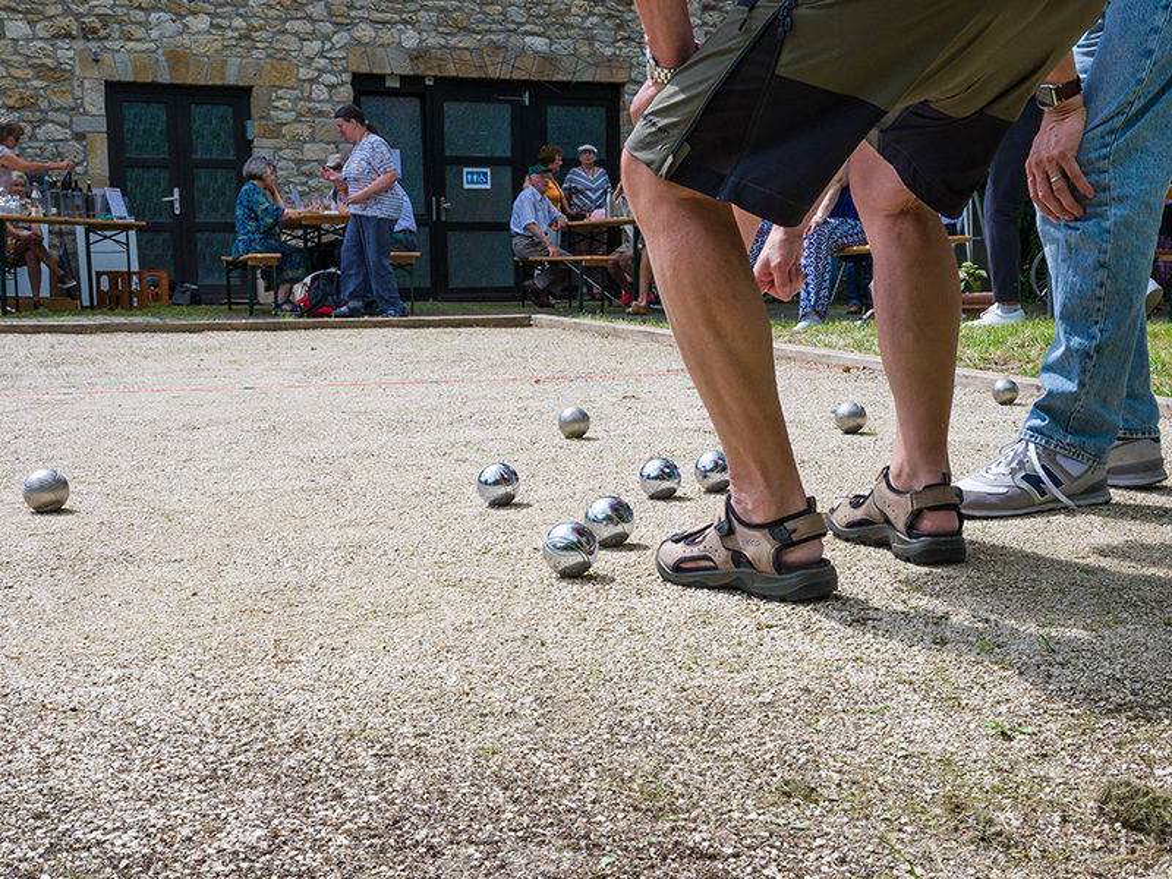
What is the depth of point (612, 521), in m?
2.676
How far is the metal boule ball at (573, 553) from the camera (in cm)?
241.8
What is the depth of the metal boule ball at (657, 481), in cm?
322.9
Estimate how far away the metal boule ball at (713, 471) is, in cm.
327.9
